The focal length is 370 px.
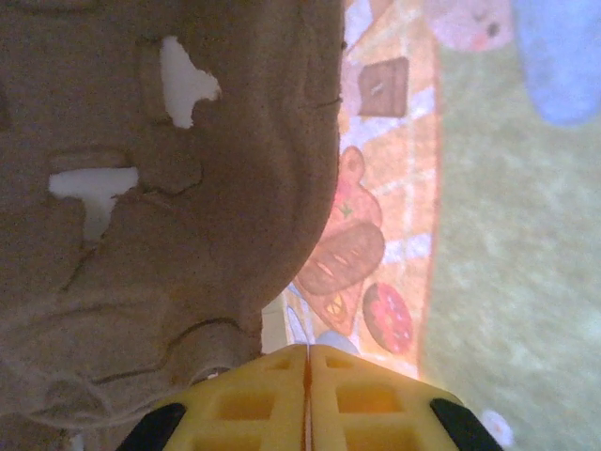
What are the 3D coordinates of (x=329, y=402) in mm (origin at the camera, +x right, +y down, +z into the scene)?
(5, 31, 63)

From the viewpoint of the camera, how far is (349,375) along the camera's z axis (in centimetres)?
7.3

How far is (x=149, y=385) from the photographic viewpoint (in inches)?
3.24

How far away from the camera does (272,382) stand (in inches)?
2.80

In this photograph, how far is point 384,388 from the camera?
0.070 m

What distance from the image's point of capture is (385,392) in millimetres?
70

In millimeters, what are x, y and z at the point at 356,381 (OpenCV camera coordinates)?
(11, 30, 71)

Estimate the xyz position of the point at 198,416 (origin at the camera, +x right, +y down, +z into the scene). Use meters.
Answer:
(-0.017, 0.031, 0.060)

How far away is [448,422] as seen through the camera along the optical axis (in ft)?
0.187

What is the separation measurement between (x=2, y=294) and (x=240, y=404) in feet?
0.161

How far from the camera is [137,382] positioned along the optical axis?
81mm

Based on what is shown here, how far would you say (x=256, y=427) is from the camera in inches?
2.29

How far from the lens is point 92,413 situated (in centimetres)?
8.0
